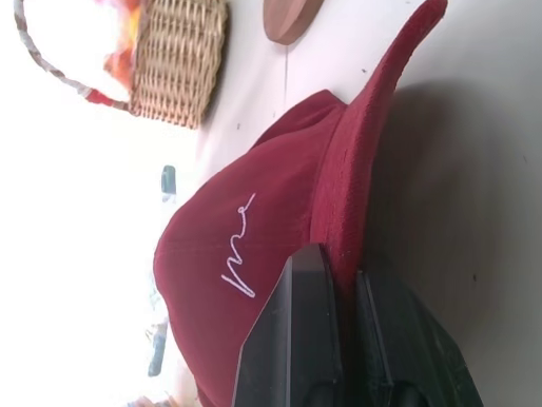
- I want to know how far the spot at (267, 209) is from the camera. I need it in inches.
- About 6.1 inches from the camera.
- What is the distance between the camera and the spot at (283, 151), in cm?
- Roughly 17.3 centimeters.
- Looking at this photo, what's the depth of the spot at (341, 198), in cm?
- The camera is 8.1 centimeters from the spot at (341, 198).
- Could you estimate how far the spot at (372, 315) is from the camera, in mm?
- I'd say 65 millimeters.
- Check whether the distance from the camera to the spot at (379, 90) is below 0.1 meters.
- yep
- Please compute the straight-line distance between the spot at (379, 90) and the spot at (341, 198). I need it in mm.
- It's about 23 millimeters.
